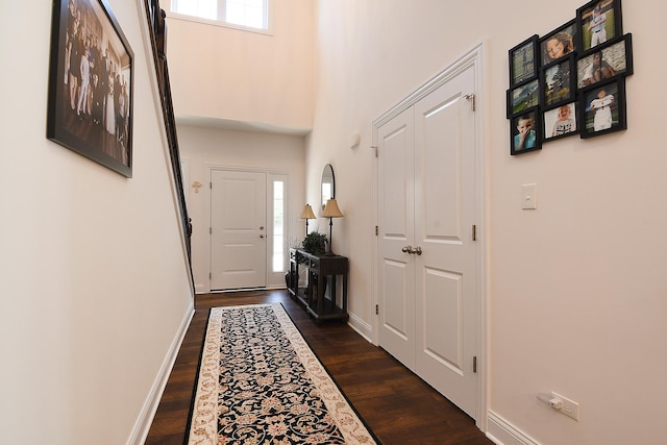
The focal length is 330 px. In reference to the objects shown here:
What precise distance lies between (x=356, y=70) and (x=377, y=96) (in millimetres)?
678

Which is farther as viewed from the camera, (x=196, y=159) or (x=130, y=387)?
(x=196, y=159)

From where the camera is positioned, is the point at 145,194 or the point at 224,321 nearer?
the point at 145,194

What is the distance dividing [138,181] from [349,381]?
1.85 metres

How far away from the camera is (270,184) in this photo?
18.2 feet

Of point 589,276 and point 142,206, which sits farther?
point 142,206

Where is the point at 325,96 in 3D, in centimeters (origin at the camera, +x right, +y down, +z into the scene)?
(-11, -175, 460)

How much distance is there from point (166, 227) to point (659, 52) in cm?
279

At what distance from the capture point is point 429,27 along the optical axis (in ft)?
7.45

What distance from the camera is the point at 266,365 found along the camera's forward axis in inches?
101

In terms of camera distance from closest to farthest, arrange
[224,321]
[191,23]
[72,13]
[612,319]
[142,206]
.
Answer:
[72,13]
[612,319]
[142,206]
[224,321]
[191,23]

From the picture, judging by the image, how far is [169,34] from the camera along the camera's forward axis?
4590 mm

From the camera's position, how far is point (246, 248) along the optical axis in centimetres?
544

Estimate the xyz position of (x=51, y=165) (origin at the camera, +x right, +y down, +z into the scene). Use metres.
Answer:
(-0.80, -0.16, 0.94)

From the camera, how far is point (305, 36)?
520 centimetres

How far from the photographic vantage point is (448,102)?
2088 millimetres

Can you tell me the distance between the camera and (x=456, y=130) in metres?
2.01

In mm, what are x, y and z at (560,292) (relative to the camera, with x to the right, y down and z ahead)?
(969, 299, 1415)

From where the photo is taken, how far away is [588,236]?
51.6 inches

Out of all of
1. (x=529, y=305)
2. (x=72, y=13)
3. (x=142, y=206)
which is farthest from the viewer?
(x=142, y=206)

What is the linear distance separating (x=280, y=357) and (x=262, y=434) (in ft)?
3.18

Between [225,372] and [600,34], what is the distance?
283cm

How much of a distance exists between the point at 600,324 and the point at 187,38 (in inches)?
214
